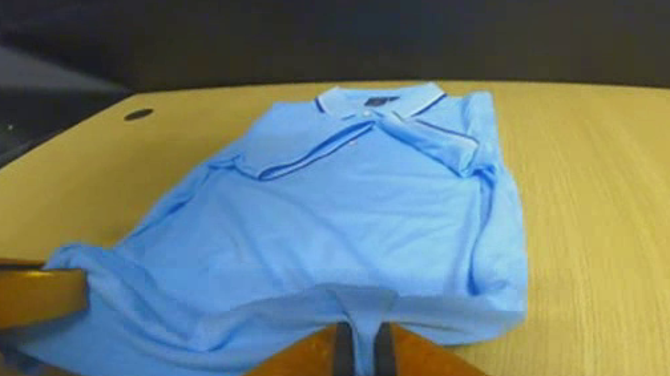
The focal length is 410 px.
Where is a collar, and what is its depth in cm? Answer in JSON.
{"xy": [348, 102], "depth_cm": 55.2}
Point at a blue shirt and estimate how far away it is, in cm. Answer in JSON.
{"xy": [342, 219], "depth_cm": 31.5}
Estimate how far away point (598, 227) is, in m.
0.275
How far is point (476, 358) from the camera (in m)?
0.196
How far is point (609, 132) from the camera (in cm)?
41.5
